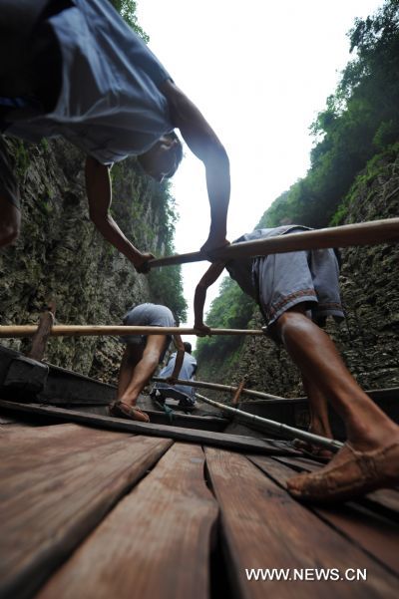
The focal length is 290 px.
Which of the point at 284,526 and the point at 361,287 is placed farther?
the point at 361,287

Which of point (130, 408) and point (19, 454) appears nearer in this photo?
point (19, 454)

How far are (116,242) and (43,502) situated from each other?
158 centimetres

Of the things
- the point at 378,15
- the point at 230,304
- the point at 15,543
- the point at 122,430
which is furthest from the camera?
the point at 230,304

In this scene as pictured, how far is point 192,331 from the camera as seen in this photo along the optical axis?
281 cm

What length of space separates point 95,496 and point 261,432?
255cm

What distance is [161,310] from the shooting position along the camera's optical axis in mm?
3451

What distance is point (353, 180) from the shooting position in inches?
389

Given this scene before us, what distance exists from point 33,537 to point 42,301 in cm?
463

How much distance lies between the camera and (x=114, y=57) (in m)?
0.97

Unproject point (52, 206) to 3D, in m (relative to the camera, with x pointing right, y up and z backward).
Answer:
(-2.54, 1.60, -4.91)

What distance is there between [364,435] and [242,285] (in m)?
1.49

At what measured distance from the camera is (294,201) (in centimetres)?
1233

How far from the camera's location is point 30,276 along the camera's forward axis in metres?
4.04

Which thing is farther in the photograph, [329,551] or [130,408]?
[130,408]

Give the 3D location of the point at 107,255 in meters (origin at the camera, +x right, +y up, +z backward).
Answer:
(-2.62, 1.25, -8.11)

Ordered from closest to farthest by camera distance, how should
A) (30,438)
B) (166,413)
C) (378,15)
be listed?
(30,438) → (166,413) → (378,15)

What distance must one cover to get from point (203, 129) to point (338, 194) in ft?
36.8

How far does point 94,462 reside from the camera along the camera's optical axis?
72 centimetres

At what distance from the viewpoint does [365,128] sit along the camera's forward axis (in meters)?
9.67

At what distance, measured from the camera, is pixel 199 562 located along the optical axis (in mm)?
353

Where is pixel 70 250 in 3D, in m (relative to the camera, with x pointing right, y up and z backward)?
(-2.30, 0.87, -5.09)

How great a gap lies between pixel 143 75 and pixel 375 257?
5.52 meters
